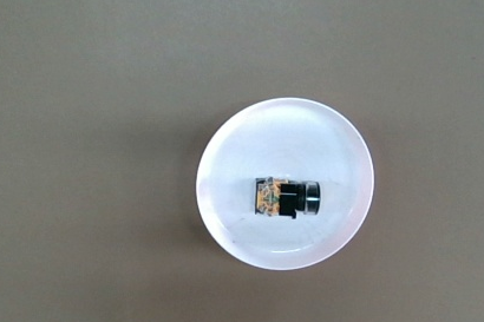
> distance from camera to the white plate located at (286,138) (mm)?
~464 millimetres
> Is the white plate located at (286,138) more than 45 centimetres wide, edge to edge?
no
